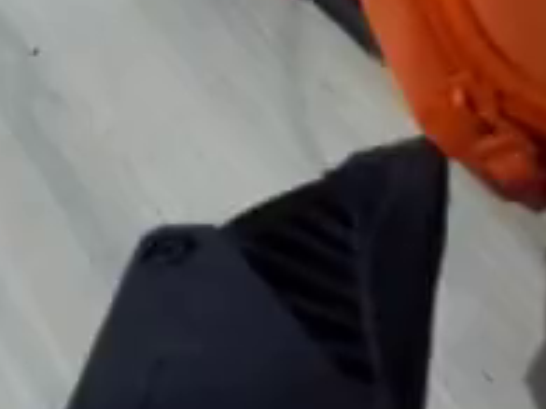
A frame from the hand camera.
1. What's the depth to the spot at pixel [525, 82]?
[A] 10.5 cm
[B] 52.7 cm
[C] 30.8 cm
[D] 18.0 cm
D
2. Find the distance between the spot at pixel [387, 74] and the camera.
[A] 7.0 cm
[B] 28.5 cm
[C] 14.2 cm
B
3. What's the camera's distance to the spot at pixel [54, 74]?
[A] 21.0 cm
[B] 37.5 cm
B
4. Relative to the spot at pixel [513, 43], how far back does the spot at pixel [211, 51] sit?
[A] 54.3 cm
[B] 8.0 cm
[C] 15.1 cm
[D] 28.7 cm
C
5. From this vantage point, how far off is the spot at pixel [480, 261]?
[A] 97.2 cm
[B] 26.3 cm
[C] 13.6 cm
[D] 50.5 cm
B
